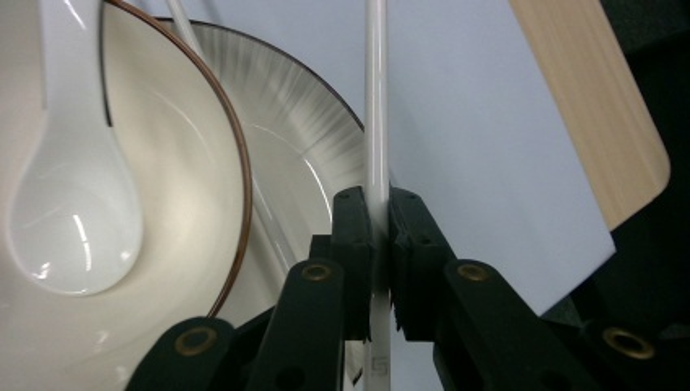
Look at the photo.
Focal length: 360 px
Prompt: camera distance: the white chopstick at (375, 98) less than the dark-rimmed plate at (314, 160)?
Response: yes

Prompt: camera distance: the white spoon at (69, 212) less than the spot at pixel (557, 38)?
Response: yes

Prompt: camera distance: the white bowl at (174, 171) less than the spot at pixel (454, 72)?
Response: yes

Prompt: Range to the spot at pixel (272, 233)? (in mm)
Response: about 165 mm

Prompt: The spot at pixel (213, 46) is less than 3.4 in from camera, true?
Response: no

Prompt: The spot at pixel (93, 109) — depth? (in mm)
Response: about 107 mm

